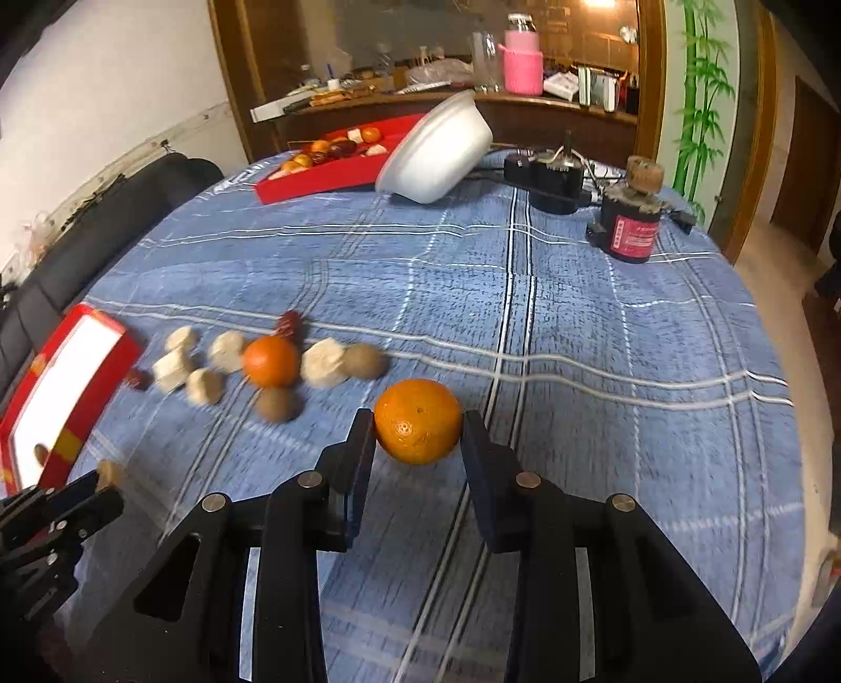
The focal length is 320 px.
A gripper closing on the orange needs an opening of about 0.03 m.
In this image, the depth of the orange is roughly 0.11 m.
